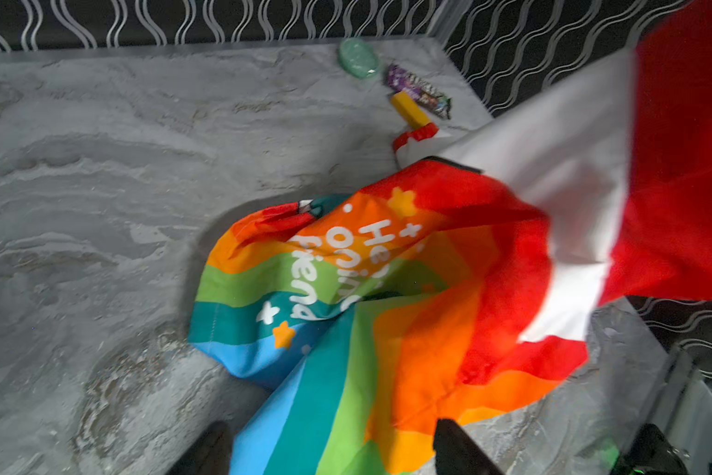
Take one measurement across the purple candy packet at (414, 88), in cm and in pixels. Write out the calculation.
True span: about 12.6 cm
Opposite edges: (387, 72), (450, 109)
Span in pixels = sqrt((450 - 387)^2 + (109 - 72)^2) = 73 px
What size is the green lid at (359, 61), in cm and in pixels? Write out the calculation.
True span: about 6.8 cm
Opposite edges: (348, 39), (366, 76)
Span in pixels = sqrt((366 - 348)^2 + (76 - 39)^2) = 41 px
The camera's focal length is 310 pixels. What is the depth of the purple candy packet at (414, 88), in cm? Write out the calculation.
Distance = focal length * true span / span in pixels = 310 * 12.6 / 73 = 53.5 cm
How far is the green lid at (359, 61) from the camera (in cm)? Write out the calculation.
Distance = focal length * true span / span in pixels = 310 * 6.8 / 41 = 51.4 cm
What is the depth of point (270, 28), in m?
0.492
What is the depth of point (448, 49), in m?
0.718
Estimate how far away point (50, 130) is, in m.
0.308
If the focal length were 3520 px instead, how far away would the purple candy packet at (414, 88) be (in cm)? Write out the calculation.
Distance = focal length * true span / span in pixels = 3520 * 12.6 / 73 = 607.6 cm
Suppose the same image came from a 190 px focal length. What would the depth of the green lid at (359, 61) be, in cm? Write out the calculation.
Distance = focal length * true span / span in pixels = 190 * 6.8 / 41 = 31.5 cm
